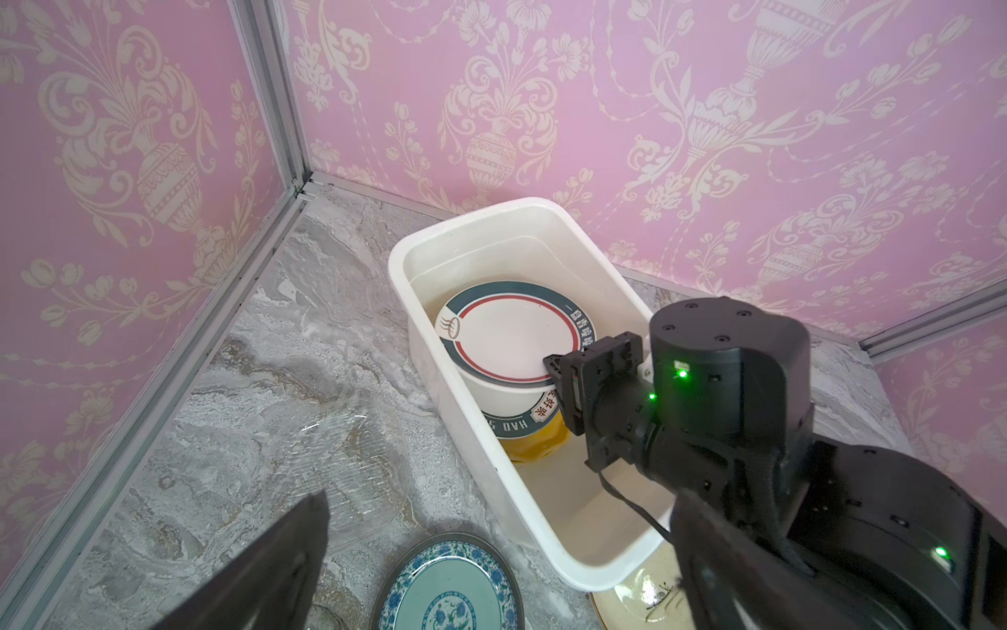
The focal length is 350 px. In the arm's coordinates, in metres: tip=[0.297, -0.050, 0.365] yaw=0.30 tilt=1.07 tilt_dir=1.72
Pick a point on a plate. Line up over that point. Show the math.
Plate: at (449, 587)
Where the gripper would land: (411, 548)
Error right in the image ≈ 0.043 m
Error up in the image ≈ -0.032 m
Image right, in the arm's axes = (cos(yaw), sin(yaw)) = (cos(0.30), sin(0.30)) = (0.955, 0.296)
Image up, in the arm's axes = (-sin(yaw), cos(yaw)) = (-0.296, 0.955)
Move = error right · image right + error up · image up = 0.043 · (0.955, 0.296) + (-0.032) · (-0.296, 0.955) = (0.051, -0.018) m
Target = tip + move = (0.297, -0.050) + (0.051, -0.018) = (0.348, -0.068) m
Length of the move = √(0.051² + (-0.018)²) = 0.054 m
Lined up before the move (within 0.02 m)? 0.054 ≥ 0.02, so no
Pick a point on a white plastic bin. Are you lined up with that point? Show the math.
White plastic bin: at (519, 239)
Where the gripper would land: (411, 548)
Error right in the image ≈ 0.091 m
Error up in the image ≈ 0.314 m
Image right, in the arm's axes = (cos(yaw), sin(yaw)) = (cos(0.30), sin(0.30)) = (0.955, 0.296)
Image up, in the arm's axes = (-sin(yaw), cos(yaw)) = (-0.296, 0.955)
Move = error right · image right + error up · image up = 0.091 · (0.955, 0.296) + 0.314 · (-0.296, 0.955) = (-0.006, 0.327) m
Target = tip + move = (0.297, -0.050) + (-0.006, 0.327) = (0.291, 0.277) m
Length of the move = √((-0.006)² + 0.327²) = 0.327 m
Lined up (within 0.02 m)? 0.327 ≥ 0.02, so no
